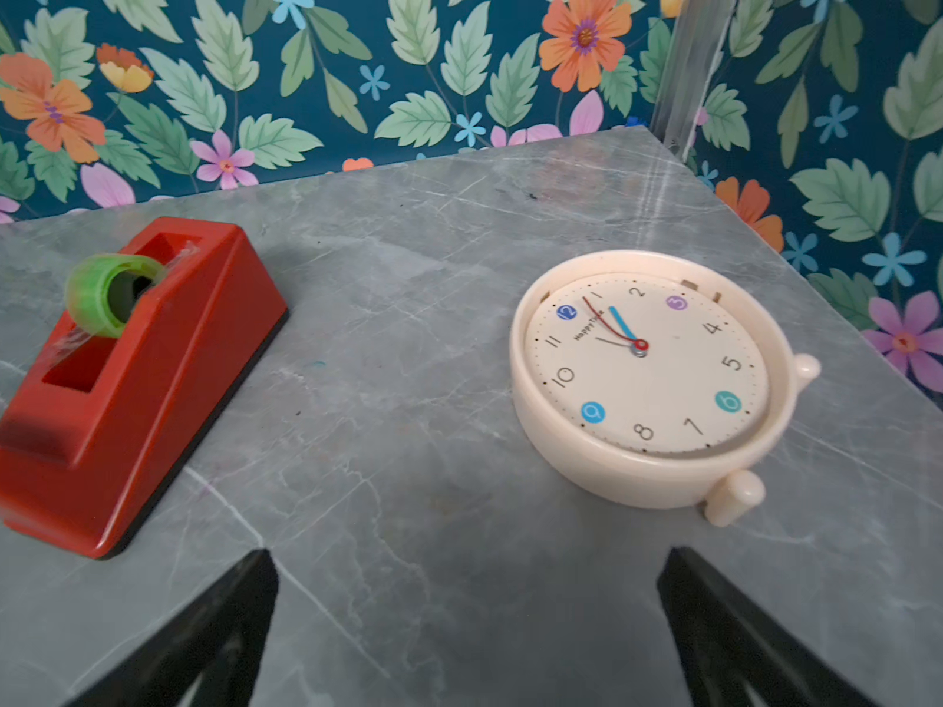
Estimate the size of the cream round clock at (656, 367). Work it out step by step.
Physical size: about 12.6 cm
Edges: (600, 495), (701, 266)
Size in the image = sqrt((701 - 600)^2 + (495 - 266)^2) = 250 px
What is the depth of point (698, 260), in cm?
27.1
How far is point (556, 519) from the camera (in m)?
0.174
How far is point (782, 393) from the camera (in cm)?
16.3
